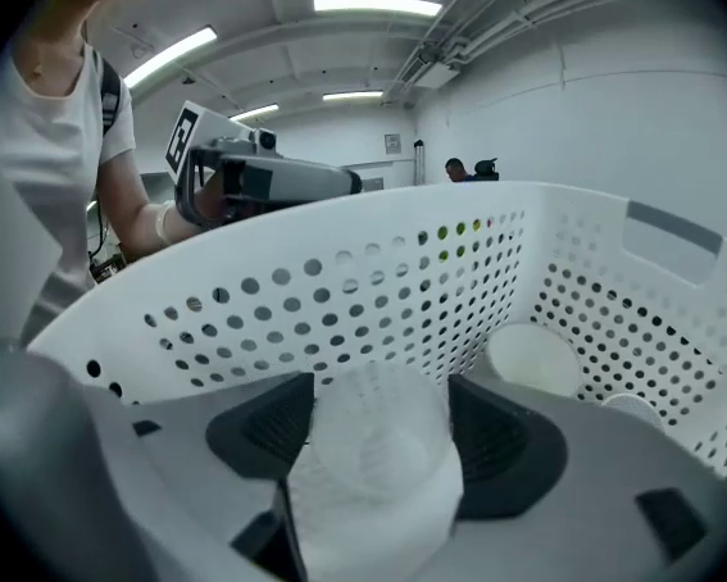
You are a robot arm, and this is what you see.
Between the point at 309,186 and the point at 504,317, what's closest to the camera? the point at 309,186
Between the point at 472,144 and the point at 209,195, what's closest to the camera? the point at 209,195
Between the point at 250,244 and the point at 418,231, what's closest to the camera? the point at 250,244
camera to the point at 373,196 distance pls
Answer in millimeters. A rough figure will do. 88 mm
